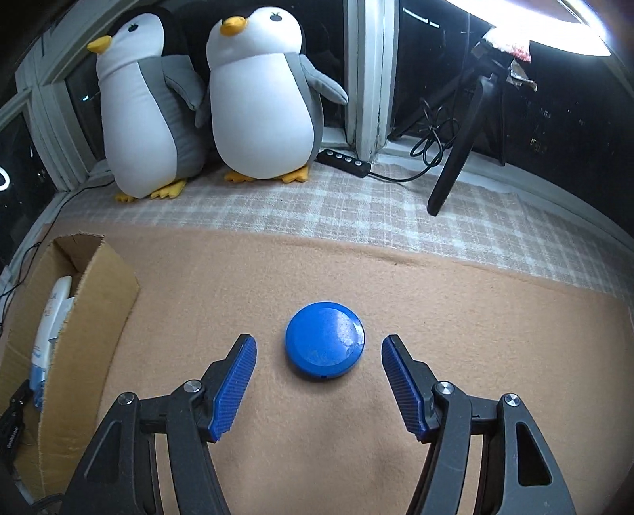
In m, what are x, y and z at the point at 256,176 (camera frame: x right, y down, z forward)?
(-0.071, -0.114, 0.259)

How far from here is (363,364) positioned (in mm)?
150

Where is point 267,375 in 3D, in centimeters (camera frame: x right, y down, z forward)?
(-3.3, 6.5, 14.8)

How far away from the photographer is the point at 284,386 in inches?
5.68

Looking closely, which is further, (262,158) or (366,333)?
(262,158)

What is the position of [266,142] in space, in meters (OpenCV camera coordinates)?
(-0.052, -0.134, 0.215)

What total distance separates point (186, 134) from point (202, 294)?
0.209 metres

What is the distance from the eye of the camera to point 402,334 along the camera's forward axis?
16.0 centimetres

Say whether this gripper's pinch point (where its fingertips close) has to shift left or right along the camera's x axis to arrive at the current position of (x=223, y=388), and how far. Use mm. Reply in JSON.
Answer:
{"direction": "left", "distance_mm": 35}

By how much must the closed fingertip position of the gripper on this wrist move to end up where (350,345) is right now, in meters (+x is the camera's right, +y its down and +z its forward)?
(0.019, 0.006, 0.016)

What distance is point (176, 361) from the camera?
0.152 meters

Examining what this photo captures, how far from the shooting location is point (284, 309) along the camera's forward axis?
175 millimetres

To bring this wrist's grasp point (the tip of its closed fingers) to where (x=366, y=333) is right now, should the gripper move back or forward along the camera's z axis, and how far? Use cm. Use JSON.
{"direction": "forward", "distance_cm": 3.3}

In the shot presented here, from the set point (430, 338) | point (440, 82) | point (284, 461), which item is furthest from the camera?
point (440, 82)

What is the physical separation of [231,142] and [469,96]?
0.253 m

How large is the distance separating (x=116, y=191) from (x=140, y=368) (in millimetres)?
361

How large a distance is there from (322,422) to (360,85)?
12.61 inches

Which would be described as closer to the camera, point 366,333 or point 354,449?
point 354,449

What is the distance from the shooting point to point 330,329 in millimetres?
151

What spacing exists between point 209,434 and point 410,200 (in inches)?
10.33

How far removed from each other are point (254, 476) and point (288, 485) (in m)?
0.021

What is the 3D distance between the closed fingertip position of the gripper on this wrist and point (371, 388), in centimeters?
4.9

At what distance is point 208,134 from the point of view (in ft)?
0.855

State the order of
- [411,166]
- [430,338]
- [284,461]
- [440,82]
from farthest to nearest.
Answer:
[411,166], [440,82], [430,338], [284,461]

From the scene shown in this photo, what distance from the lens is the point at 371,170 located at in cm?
27.7

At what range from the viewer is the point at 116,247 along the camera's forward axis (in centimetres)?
22.6

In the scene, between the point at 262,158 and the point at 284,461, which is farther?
the point at 262,158
